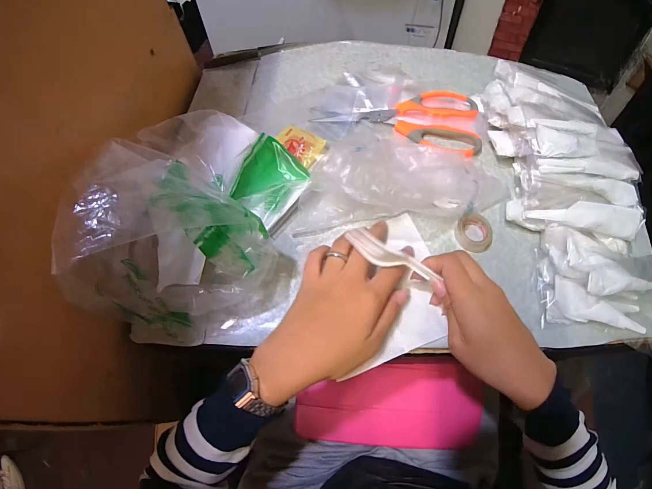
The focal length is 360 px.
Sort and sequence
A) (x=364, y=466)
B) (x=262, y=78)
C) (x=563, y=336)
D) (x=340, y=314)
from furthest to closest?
(x=262, y=78) → (x=364, y=466) → (x=563, y=336) → (x=340, y=314)

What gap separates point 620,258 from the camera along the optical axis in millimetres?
298

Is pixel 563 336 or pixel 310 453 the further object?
pixel 310 453

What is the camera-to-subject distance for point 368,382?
39.8 cm

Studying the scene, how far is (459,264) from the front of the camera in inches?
10.58

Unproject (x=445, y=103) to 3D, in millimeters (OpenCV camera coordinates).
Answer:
(147, -180, 400)

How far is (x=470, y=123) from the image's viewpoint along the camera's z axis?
1.288ft

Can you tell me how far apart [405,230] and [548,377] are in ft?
0.637

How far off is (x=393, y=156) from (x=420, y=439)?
1.103ft

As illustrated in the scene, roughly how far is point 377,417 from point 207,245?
0.922 ft

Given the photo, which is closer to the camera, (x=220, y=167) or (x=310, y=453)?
(x=220, y=167)

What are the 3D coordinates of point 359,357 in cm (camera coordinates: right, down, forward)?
(2.6, 8.5, 25.9)

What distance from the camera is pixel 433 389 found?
0.393 metres

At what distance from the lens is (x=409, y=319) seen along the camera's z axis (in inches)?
12.01

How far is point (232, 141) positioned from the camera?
33.5 centimetres

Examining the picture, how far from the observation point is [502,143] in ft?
1.184

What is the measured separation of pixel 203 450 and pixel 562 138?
46.0cm

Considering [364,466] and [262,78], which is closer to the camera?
[364,466]

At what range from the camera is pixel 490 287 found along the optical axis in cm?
24.9

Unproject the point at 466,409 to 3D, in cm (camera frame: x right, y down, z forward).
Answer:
(17.9, 20.6, 38.9)

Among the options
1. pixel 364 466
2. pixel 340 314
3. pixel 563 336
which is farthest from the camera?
pixel 364 466

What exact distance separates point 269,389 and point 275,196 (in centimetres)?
18.2

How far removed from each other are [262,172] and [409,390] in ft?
0.990
